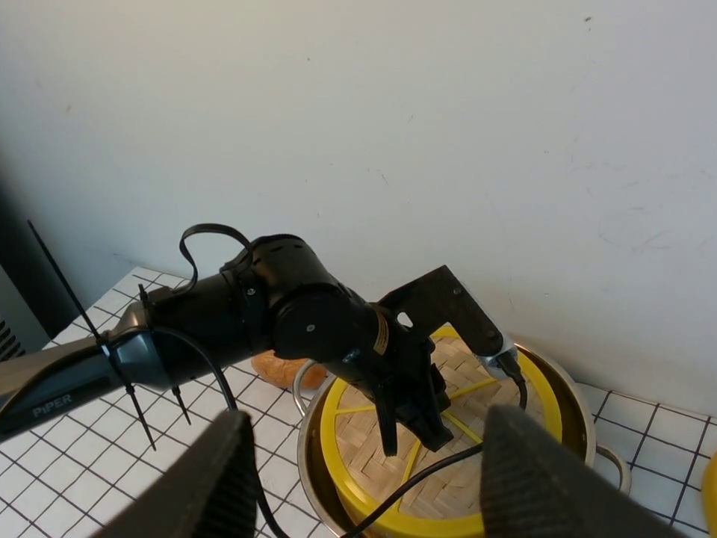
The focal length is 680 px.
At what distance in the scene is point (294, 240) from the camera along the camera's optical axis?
0.48 metres

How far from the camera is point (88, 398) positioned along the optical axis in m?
0.41

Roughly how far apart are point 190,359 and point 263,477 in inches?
14.05

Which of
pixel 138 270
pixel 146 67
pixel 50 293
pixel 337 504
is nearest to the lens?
pixel 337 504

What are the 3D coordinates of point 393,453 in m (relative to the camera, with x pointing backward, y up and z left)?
(-0.565, -0.154, -0.029)

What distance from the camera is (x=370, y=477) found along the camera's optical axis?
603 mm

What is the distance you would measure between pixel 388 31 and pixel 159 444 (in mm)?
527

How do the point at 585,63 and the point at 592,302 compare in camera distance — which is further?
the point at 592,302

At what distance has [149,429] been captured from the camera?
2.665ft

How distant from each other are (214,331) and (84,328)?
0.66 metres

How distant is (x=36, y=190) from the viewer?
1097mm

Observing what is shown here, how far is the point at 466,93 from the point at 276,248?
24.7 centimetres

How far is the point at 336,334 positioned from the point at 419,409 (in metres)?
0.13

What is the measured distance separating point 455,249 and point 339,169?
5.92 inches

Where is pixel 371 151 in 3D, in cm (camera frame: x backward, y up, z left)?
(-69.1, 12.0, -1.3)

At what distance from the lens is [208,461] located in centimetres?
9.5

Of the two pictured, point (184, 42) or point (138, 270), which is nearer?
point (184, 42)

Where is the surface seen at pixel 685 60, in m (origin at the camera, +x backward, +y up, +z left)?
(-0.497, 0.149, -0.234)

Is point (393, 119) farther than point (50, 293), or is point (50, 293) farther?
point (50, 293)

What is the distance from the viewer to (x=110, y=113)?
867 mm

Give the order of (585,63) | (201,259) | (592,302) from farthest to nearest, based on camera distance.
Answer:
1. (201,259)
2. (592,302)
3. (585,63)

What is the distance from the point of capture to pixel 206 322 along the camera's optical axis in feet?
1.37

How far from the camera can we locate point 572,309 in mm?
695
